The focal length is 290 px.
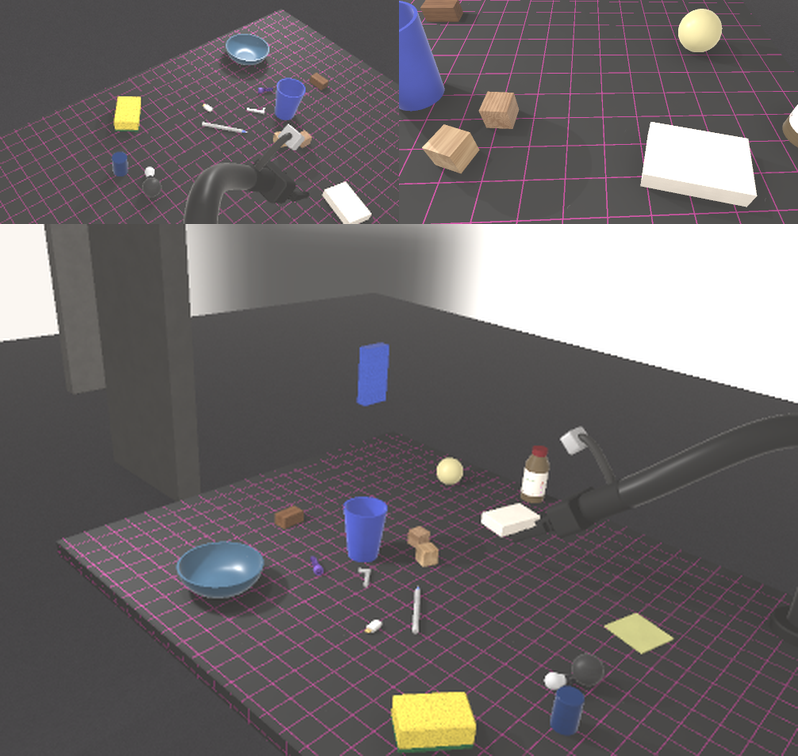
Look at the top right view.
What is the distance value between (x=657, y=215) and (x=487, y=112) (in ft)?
0.616

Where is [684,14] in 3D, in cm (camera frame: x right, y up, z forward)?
(14.1, 16.1, 46.8)

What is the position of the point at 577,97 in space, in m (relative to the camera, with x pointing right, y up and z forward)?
(-0.025, 0.017, 0.337)

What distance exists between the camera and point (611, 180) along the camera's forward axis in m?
0.265

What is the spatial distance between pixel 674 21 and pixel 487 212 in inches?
14.80

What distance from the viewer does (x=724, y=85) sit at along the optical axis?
35.2 centimetres

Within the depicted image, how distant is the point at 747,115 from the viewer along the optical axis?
1.048 ft

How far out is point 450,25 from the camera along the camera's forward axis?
43.7cm

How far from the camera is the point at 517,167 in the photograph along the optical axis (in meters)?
0.275

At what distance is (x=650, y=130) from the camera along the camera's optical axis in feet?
0.904

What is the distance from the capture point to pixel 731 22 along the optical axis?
1.487 ft

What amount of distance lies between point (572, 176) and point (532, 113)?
93 millimetres

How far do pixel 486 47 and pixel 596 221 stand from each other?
28.7cm

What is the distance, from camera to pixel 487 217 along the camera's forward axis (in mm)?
243

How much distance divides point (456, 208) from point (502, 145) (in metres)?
0.069

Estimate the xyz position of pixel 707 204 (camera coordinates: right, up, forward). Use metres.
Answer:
(0.097, -0.082, 0.248)

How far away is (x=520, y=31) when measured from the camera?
0.429 metres
